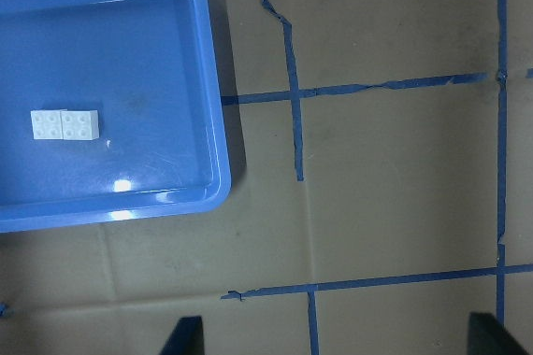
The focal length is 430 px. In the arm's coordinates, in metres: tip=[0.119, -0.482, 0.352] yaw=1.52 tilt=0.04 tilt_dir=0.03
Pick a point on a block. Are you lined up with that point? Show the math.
Block: at (79, 124)
Spot straight below the gripper: (311, 175)
Offset right in the picture ≈ -0.257 m
Offset up in the picture ≈ 0.065 m
Picture right, in the arm's axes = (cos(yaw), sin(yaw)) = (cos(1.52), sin(1.52)) = (0.051, 0.999)
Picture up, in the arm's axes = (-sin(yaw), cos(yaw)) = (-0.999, 0.051)
Move = offset right · picture right + offset up · picture up = -0.257 · (0.051, 0.999) + 0.065 · (-0.999, 0.051) = (-0.078, -0.253) m
Goal = tip + move = (0.119, -0.482) + (-0.078, -0.253) = (0.041, -0.735) m
Length of the move = √((-0.078)² + (-0.253)²) = 0.265 m
Lined up (within 0.02 m)? 0.265 ≥ 0.02, so no
